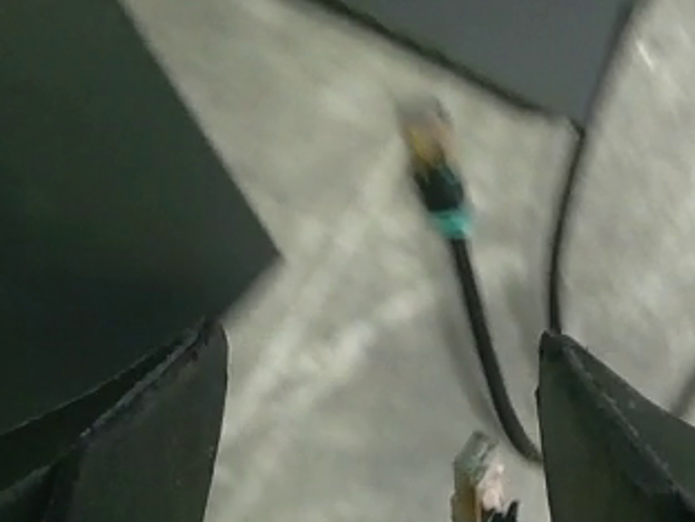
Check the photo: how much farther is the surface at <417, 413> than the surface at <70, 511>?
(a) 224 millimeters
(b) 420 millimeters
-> (a) 224 millimeters
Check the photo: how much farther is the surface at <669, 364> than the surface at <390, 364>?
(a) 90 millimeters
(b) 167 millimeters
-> (b) 167 millimeters
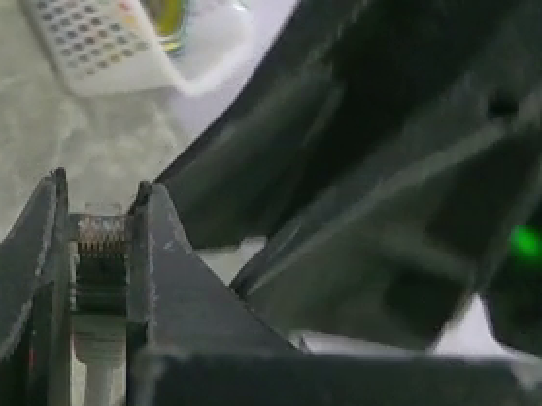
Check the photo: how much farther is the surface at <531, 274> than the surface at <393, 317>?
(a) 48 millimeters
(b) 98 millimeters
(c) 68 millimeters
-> (b) 98 millimeters
